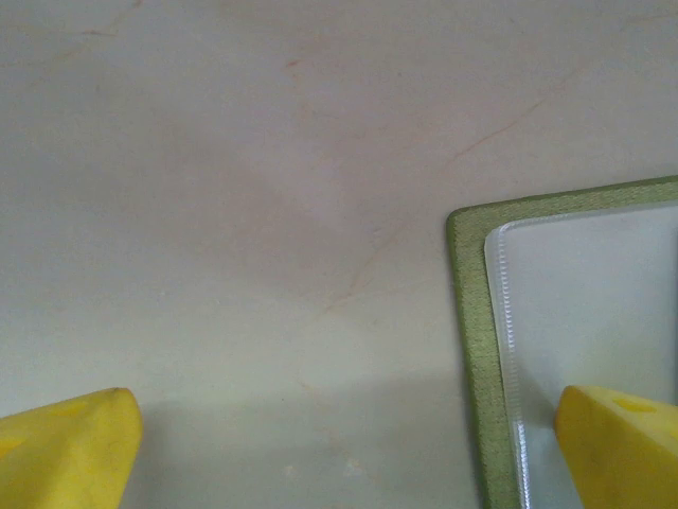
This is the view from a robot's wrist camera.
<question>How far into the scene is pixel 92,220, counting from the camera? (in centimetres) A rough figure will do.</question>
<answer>11 cm</answer>
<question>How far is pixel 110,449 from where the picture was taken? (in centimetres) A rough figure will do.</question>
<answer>8 cm</answer>
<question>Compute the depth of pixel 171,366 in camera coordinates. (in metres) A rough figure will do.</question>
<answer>0.11 m</answer>
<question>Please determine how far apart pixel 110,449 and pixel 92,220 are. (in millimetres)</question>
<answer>56 mm</answer>
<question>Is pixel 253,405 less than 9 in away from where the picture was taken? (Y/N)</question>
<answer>Y</answer>
